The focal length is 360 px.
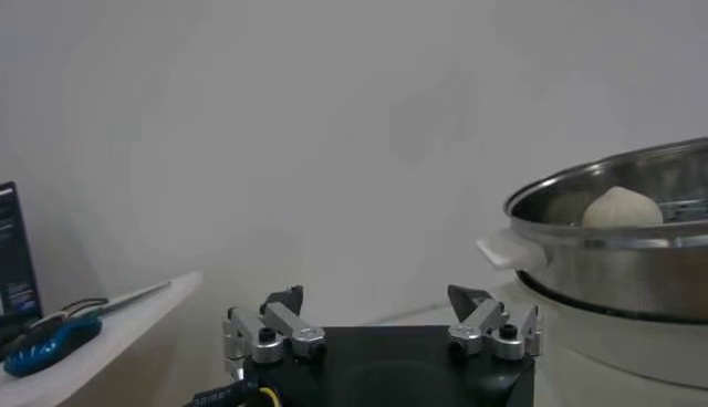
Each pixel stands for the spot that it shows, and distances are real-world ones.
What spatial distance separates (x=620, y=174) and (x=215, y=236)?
25.59 inches

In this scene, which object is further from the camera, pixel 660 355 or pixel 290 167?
pixel 290 167

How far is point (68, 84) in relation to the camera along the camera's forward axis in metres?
0.640

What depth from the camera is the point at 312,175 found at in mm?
656

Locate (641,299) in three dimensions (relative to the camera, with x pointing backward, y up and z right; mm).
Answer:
(-261, -67, 206)

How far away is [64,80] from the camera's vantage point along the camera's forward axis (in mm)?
639

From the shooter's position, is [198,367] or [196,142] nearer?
[196,142]

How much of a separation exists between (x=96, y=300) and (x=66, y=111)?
0.347 meters

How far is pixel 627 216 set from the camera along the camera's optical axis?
1.274ft

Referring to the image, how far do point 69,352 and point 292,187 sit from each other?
386 millimetres

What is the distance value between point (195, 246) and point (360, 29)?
0.491 meters

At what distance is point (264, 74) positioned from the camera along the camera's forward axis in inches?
24.85

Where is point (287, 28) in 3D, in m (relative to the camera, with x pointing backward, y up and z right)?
(-0.620, 0.306, -0.121)

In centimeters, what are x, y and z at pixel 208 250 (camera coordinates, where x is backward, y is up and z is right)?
(-68.3, -8.2, -28.1)

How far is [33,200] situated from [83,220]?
97 millimetres

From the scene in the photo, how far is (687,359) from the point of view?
0.256 meters

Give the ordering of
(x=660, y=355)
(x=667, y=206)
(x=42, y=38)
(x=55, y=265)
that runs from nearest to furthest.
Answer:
(x=660, y=355)
(x=667, y=206)
(x=42, y=38)
(x=55, y=265)

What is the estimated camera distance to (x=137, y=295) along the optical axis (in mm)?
563

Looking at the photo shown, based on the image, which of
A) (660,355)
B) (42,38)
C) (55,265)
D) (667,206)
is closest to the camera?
(660,355)

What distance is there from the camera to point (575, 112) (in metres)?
0.624

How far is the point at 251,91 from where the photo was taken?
636mm

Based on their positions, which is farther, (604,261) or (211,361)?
(211,361)

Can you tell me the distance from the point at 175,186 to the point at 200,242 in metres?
0.113
